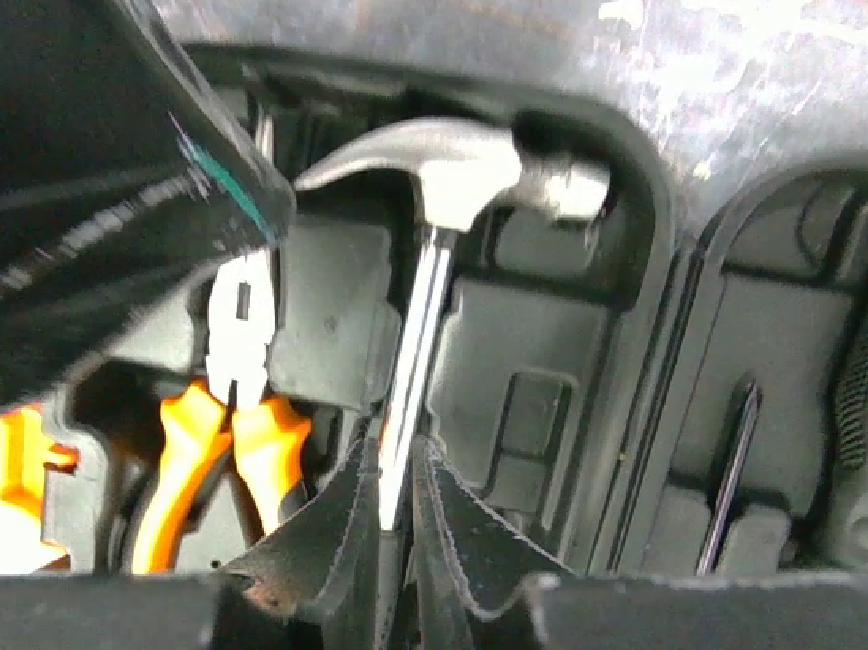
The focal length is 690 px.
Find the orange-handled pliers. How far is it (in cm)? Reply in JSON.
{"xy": [269, 427], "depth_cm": 18.1}
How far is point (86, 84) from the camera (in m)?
0.092
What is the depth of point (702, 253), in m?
0.155
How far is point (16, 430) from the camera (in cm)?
21.2
